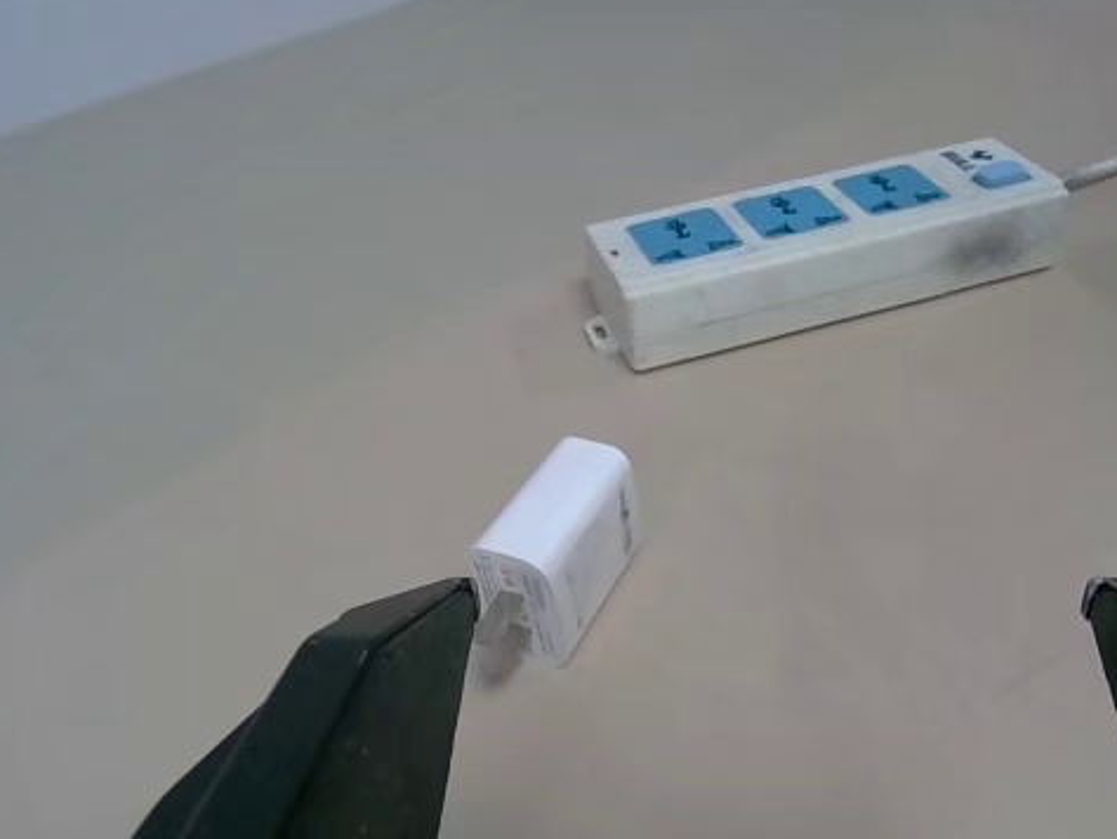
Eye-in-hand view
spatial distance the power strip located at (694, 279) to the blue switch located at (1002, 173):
0.125 m
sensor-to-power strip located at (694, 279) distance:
0.302 m
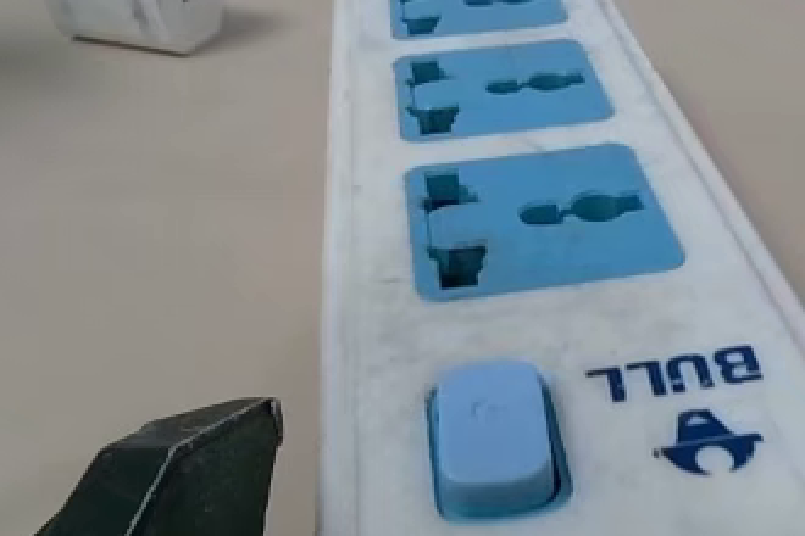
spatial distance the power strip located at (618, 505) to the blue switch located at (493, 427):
0.013 m
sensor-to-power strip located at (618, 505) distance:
0.086 m
